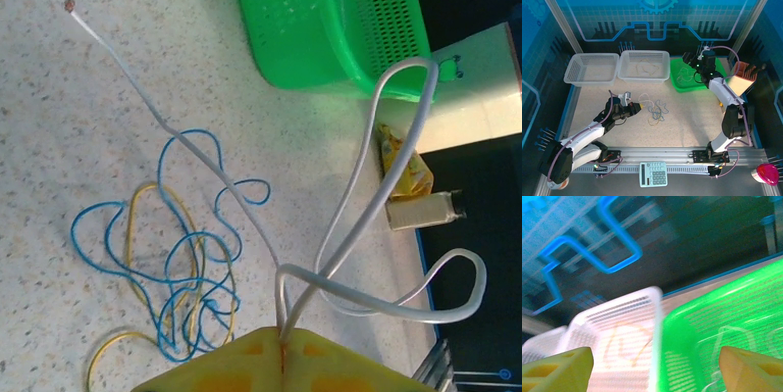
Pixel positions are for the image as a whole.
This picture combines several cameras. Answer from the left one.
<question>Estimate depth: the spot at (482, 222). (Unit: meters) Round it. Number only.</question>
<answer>0.68</answer>
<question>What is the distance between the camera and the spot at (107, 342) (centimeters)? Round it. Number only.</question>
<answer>20</answer>
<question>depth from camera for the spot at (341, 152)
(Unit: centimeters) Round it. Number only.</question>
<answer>49</answer>
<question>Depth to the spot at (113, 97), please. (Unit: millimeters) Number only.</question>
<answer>239</answer>
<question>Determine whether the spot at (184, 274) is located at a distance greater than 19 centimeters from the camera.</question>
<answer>yes</answer>
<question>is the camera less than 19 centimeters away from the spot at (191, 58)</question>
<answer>no</answer>
